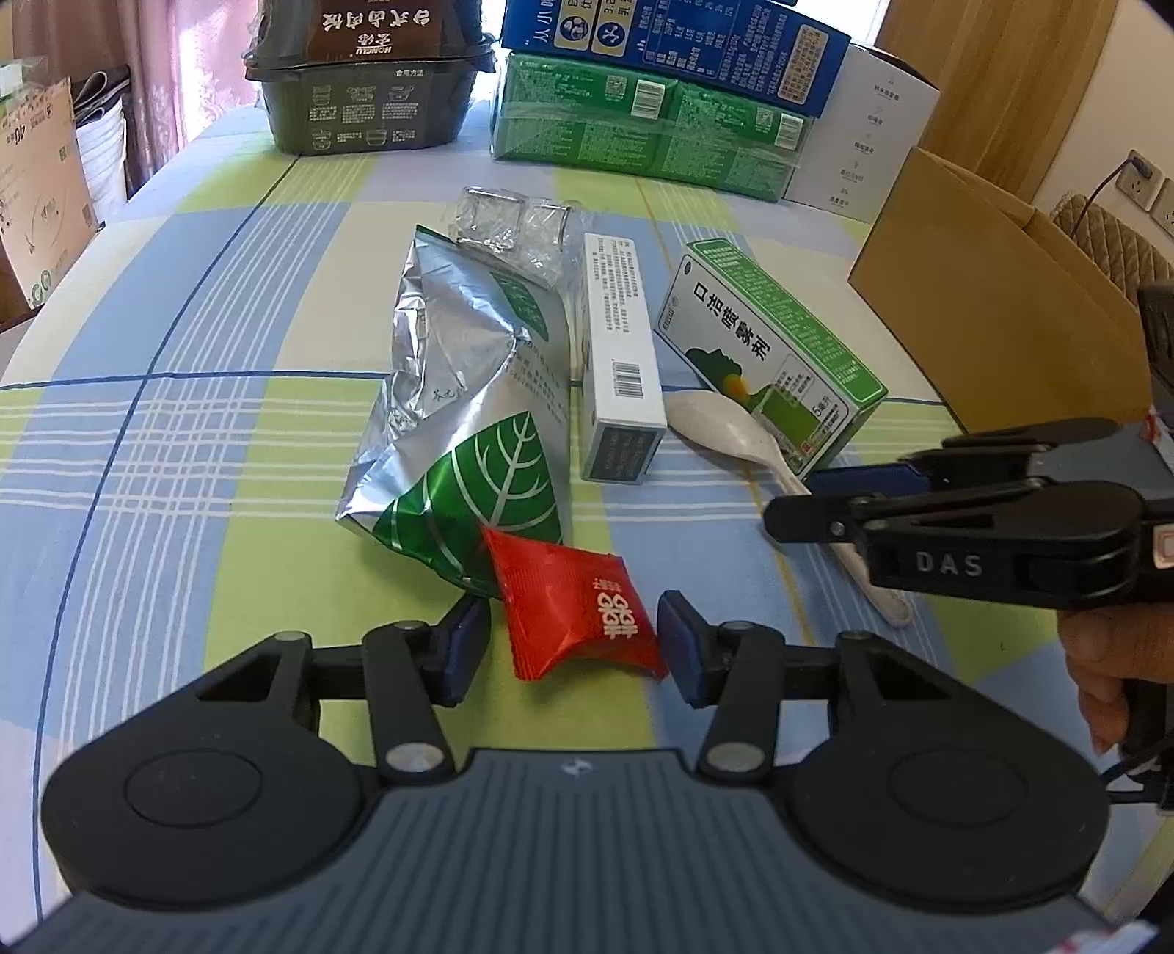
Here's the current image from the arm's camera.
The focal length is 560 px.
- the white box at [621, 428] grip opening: 28 millimeters.
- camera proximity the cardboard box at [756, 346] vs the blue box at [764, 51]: The cardboard box.
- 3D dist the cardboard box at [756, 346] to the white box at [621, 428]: 83 millimeters.
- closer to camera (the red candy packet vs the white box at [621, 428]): The red candy packet.
